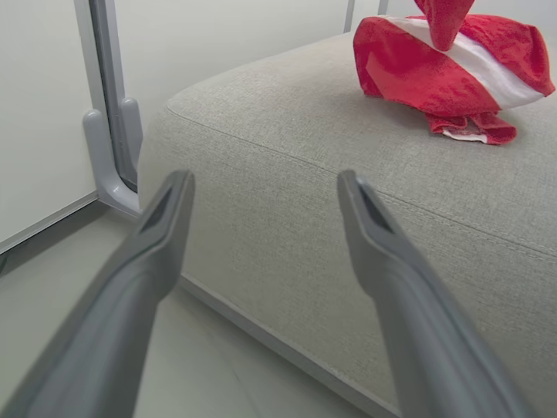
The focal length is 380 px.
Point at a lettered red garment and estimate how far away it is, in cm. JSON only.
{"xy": [472, 79], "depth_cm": 34.2}
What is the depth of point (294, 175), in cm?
35.9
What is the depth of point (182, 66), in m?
0.833
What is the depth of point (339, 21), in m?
1.451
